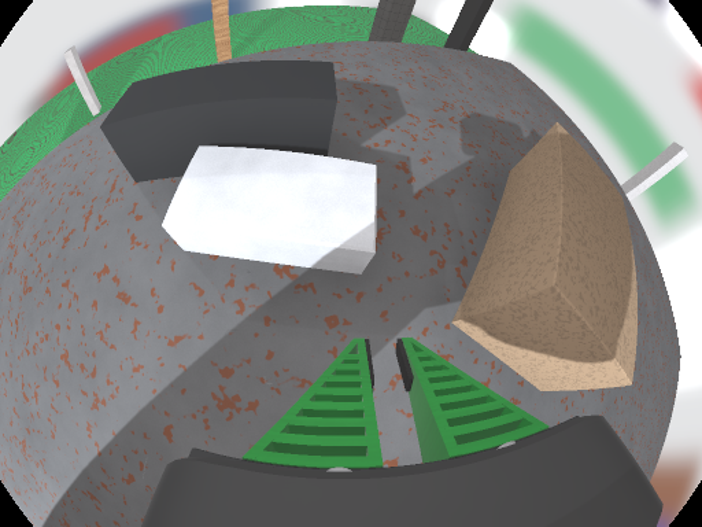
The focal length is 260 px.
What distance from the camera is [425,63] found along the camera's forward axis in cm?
29.1

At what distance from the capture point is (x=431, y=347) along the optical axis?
14.2 cm

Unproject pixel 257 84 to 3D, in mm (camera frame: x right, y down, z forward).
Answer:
(-53, -102, 114)

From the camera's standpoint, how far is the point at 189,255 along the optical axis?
0.439ft

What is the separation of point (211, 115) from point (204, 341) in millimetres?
125

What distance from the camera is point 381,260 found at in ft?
0.513

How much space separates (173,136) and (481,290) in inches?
8.22

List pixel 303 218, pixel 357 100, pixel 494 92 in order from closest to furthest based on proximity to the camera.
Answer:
1. pixel 303 218
2. pixel 357 100
3. pixel 494 92

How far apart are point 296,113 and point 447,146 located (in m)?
0.154

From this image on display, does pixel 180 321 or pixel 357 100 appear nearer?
pixel 180 321

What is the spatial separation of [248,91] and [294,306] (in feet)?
0.404

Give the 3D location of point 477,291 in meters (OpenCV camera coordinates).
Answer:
(0.076, 0.017, 0.141)

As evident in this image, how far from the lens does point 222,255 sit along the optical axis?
0.448 feet

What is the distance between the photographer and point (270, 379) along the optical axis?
120 mm

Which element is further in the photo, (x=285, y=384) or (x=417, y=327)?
(x=417, y=327)

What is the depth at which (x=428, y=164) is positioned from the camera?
19.7cm

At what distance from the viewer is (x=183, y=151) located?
0.429 feet
